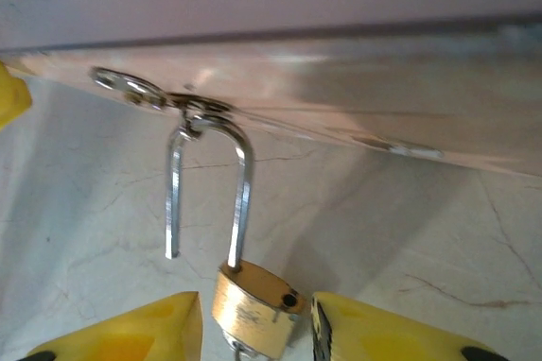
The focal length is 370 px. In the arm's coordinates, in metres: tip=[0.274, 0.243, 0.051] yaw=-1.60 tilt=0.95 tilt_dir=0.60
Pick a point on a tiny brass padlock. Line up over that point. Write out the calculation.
Tiny brass padlock: at (253, 307)
Going straight down, the gripper lands at: (334, 300)
Gap right in the picture ~ -0.016 m
Gap up in the picture ~ -0.001 m
Picture right, in the arm's axes = (cos(yaw), sin(yaw)) = (cos(-1.60), sin(-1.60)) = (-0.029, -1.000)
Picture up, in the arm's axes = (-sin(yaw), cos(yaw)) = (1.000, -0.029)
Move = gap right * picture right + gap up * picture up = -0.016 * (-0.029, -1.000) + (-0.001) * (1.000, -0.029) = (-0.001, 0.016) m
New position = tip + move = (0.274, 0.243) + (-0.001, 0.016) = (0.273, 0.259) m
Distance to move = sqrt((-0.001)**2 + 0.016**2) = 0.016 m
Lined up to begin with (within 0.02 m)? 0.016 < 0.02, so yes
